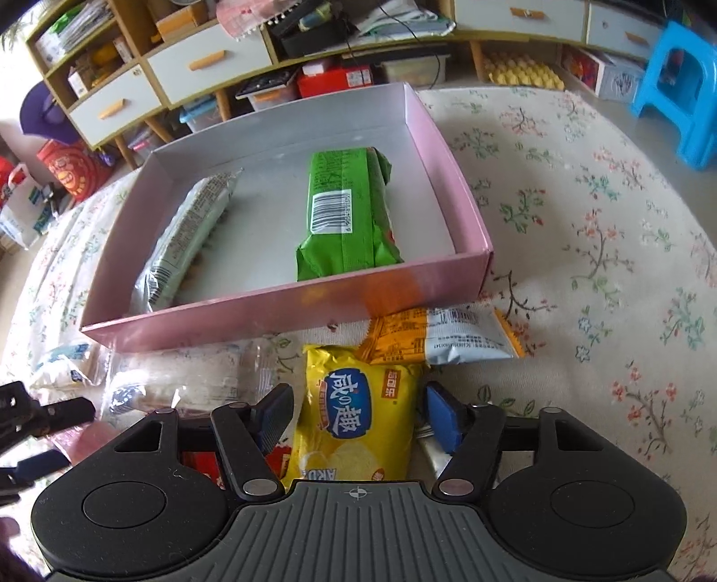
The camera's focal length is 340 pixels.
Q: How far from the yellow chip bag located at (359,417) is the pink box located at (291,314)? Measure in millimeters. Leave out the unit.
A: 73
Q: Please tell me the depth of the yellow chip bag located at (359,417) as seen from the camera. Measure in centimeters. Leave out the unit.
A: 11.7
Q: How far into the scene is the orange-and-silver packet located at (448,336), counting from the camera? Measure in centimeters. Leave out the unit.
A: 15.4
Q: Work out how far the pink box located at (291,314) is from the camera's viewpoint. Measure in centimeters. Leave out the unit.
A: 17.0
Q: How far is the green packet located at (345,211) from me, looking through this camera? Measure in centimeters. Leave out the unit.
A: 16.5
